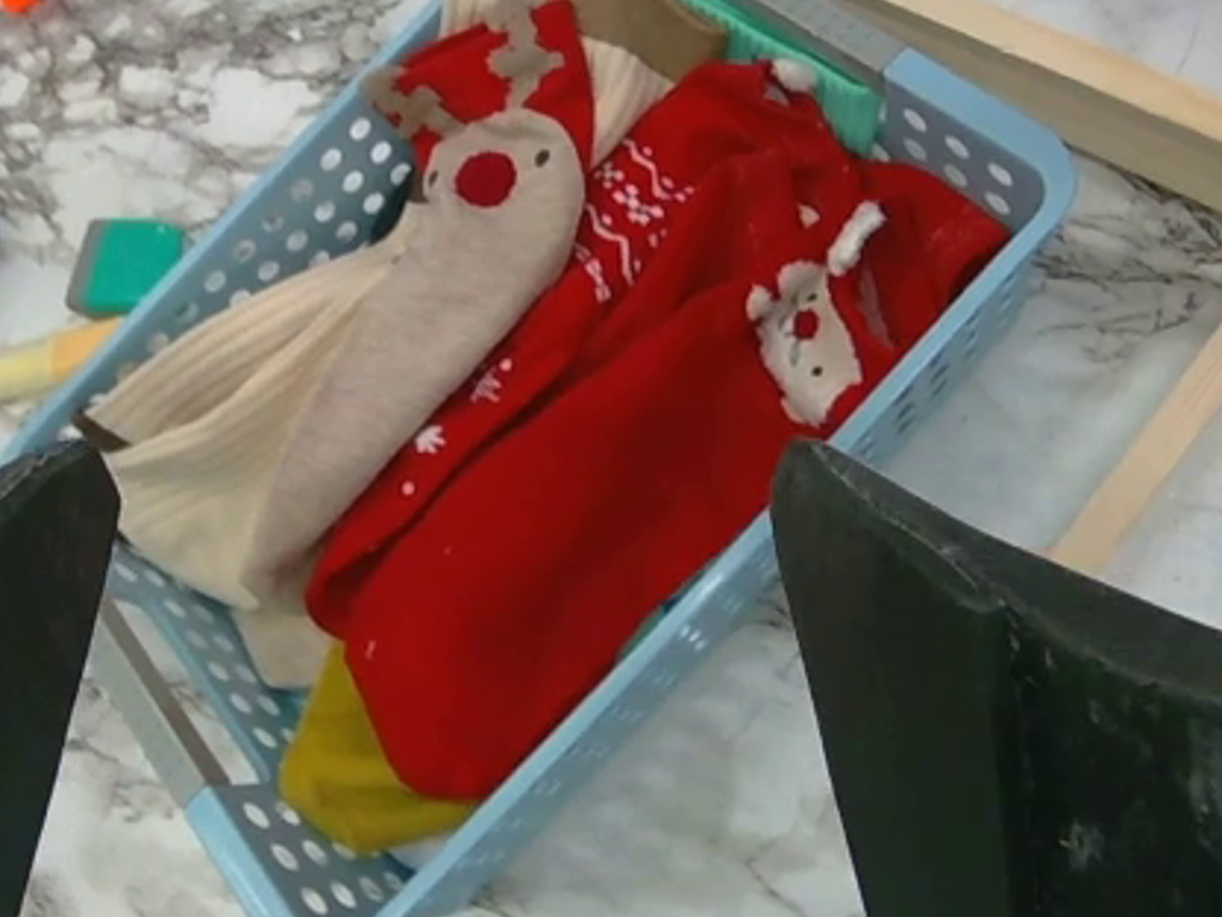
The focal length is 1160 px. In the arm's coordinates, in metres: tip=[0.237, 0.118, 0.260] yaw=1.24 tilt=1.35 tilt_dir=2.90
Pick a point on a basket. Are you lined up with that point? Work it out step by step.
Basket: at (324, 906)
Spot straight below the gripper: (766, 710)
Error right in the picture: about -0.115 m
Error up in the picture: about -0.053 m
Picture right, in the arm's axes = (cos(yaw), sin(yaw)) = (cos(1.24), sin(1.24)) = (0.325, 0.946)
Picture up, in the arm's axes = (-sin(yaw), cos(yaw)) = (-0.946, 0.325)
Move = error right * picture right + error up * picture up = -0.115 * (0.325, 0.946) + (-0.053) * (-0.946, 0.325) = (0.013, -0.126) m
Goal = tip + move = (0.237, 0.118) + (0.013, -0.126) = (0.250, -0.008) m
Length of the move = sqrt(0.013^2 + (-0.126)^2) = 0.127 m
Lined up (within 0.02 m)? 0.127 >= 0.02, so no
